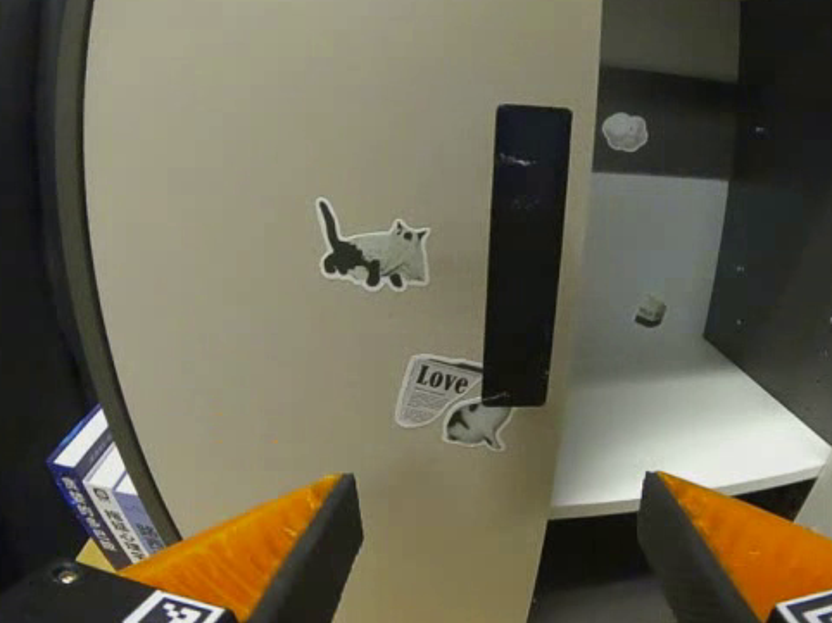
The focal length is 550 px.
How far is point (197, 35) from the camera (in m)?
0.20
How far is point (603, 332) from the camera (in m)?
0.58
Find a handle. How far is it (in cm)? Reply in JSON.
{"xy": [534, 126], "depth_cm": 20.2}
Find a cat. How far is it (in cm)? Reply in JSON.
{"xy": [380, 259], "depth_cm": 24.3}
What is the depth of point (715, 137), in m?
0.54
